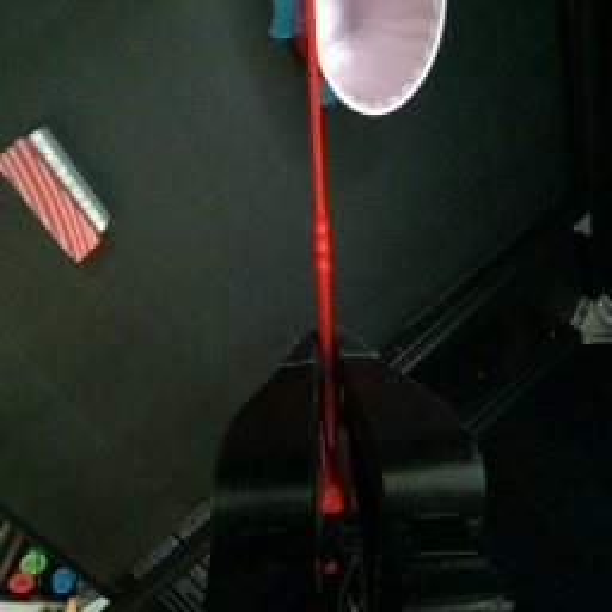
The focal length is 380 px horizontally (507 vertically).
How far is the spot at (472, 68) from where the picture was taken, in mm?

399 mm

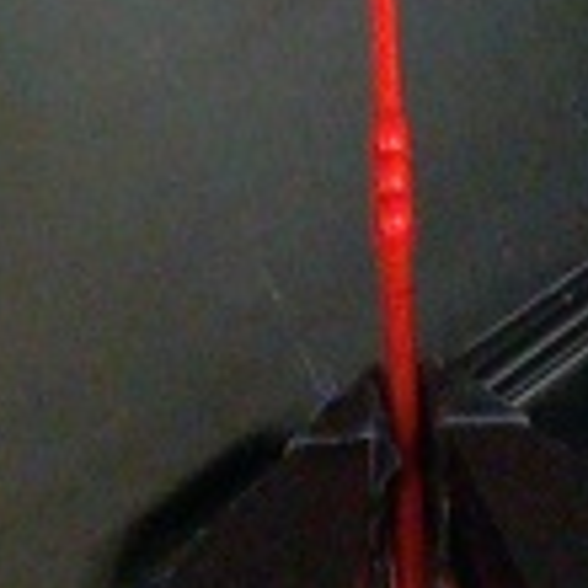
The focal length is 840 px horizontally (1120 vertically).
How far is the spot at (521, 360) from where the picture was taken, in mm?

418 mm

